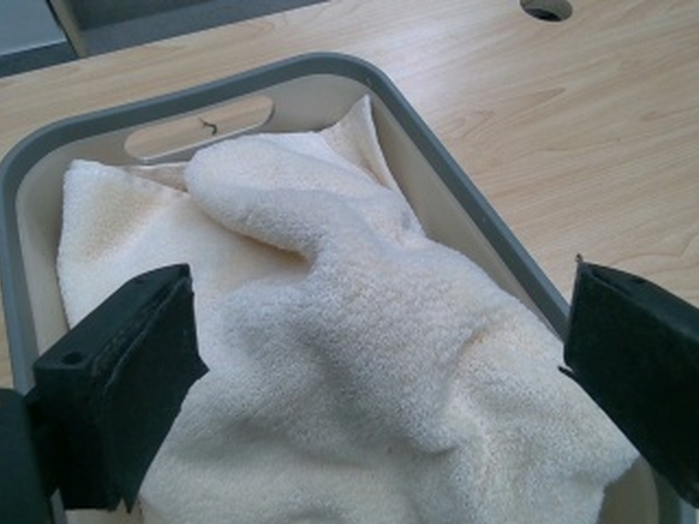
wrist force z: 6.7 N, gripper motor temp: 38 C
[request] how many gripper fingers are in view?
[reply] There are two gripper fingers in view.
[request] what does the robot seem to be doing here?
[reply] It seems to be picking up a towel from a bin or placing one into it.
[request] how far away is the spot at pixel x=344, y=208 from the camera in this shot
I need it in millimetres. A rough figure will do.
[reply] 160 millimeters
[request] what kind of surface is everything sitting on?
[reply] a light wood-grain tabletop
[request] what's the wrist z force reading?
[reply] The wrist z force is 6.7 N.
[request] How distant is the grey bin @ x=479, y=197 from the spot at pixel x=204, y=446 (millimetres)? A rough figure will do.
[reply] 151 millimeters
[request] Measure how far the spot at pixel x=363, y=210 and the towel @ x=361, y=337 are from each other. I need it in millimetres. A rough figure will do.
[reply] 62 millimeters
